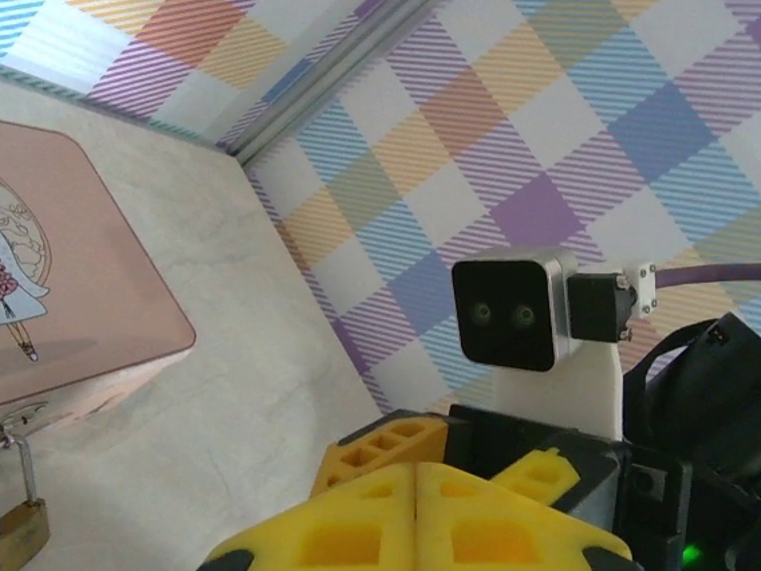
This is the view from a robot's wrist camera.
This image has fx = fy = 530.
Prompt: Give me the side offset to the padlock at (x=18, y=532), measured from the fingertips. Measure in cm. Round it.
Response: 20 centimeters left

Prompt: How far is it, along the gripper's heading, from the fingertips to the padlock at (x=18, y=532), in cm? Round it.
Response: about 12 centimeters

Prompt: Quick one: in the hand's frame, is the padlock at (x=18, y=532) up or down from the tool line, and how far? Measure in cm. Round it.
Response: 15 centimeters down

